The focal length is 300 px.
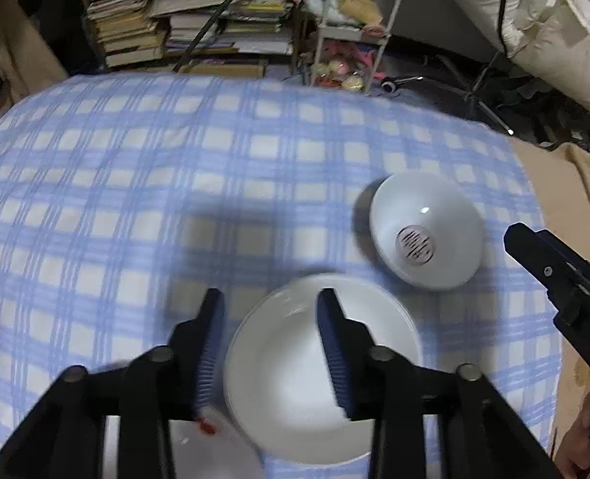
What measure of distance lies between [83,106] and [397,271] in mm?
426

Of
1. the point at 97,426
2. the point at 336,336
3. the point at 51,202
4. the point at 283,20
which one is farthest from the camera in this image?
the point at 283,20

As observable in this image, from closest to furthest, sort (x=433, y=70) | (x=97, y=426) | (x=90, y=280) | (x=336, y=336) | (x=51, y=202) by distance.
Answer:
(x=97, y=426), (x=336, y=336), (x=90, y=280), (x=51, y=202), (x=433, y=70)

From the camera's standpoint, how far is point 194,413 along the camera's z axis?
64mm

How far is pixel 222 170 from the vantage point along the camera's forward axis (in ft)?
0.95

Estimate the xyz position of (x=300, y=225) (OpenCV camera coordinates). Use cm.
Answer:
(0.5, -1.3, 28.0)

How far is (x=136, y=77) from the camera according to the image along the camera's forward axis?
348mm

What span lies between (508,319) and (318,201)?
10.03 inches

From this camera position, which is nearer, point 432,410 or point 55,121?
point 432,410

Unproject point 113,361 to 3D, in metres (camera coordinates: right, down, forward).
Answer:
(-0.153, 0.109, 0.210)

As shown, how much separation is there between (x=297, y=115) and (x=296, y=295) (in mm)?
222

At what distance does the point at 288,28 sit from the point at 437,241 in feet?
2.91

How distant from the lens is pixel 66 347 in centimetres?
20.5

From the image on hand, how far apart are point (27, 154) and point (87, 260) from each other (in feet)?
0.68

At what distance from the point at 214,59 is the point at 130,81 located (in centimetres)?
67.0

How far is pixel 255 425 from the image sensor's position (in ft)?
0.55

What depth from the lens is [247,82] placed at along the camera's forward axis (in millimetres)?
354

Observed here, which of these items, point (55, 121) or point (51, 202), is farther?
point (55, 121)

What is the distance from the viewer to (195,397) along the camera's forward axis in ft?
0.22

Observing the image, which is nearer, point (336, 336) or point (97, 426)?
point (97, 426)

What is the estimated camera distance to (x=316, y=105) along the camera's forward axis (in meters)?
0.34

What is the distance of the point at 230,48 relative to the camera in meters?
0.82

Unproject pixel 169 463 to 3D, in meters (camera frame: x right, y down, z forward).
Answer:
(-0.024, 0.046, 0.044)
